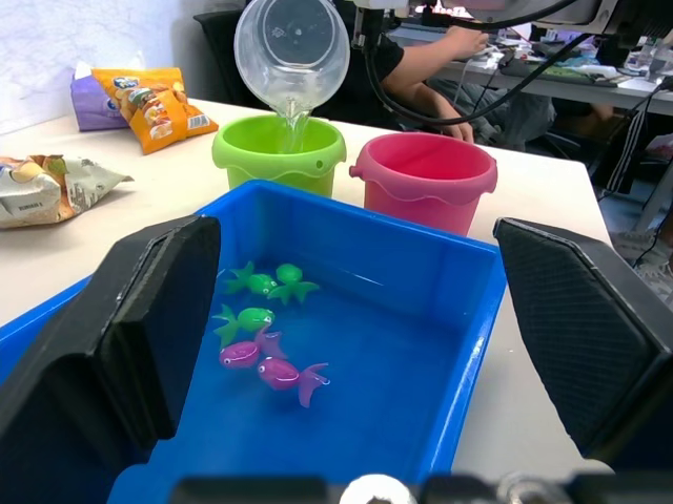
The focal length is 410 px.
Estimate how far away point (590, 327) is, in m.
0.066
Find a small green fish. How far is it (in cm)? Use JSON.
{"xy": [260, 284], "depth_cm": 30.6}
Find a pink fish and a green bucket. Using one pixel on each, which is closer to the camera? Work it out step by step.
Pink fish: pixel (279, 373), depth: about 22.9 cm
Green bucket: pixel (237, 152), depth: about 32.7 cm
Compare the depths: 22.9 < 32.7
Closer to the camera: pink fish
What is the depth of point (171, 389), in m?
0.068
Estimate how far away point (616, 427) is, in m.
0.062
